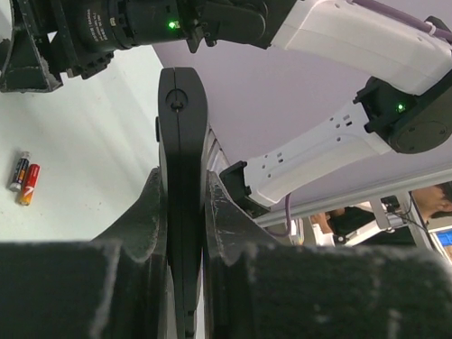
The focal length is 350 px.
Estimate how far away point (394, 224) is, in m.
0.983
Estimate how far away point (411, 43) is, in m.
0.327
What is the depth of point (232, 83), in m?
0.813
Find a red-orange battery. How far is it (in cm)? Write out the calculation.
Position in the image: (25, 196)
Opposite edges: (23, 205), (36, 164)
Size in pixels = √((36 − 23)² + (205 − 164)²) = 43 px
Physical size ≈ 4.4 cm
Distance = focal length × physical size ÷ size in pixels = 350 × 4.4 ÷ 43 = 35.8 cm
